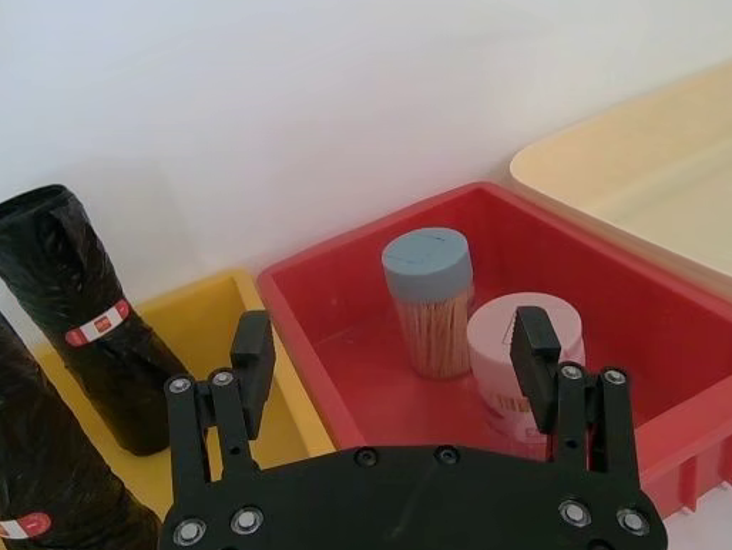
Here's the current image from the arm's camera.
the depth at the spot at (87,231)?
~12.2 inches
Are the camera and the spot at (247,204) separated by more than 6 inches? (yes/no)
yes
Looking at this photo, is the spot at (279,545) farther from the camera than the spot at (359,327)? (yes/no)
no
The spot at (251,496) — depth?
~4.3 inches
Estimate the camera's range to the spot at (551,36).
~16.7 inches
How far away from the viewer does the spot at (476,507) sit?
~4.2 inches
How much is the distance from the spot at (359,327) to the spot at (247,204)?
~4.8 inches
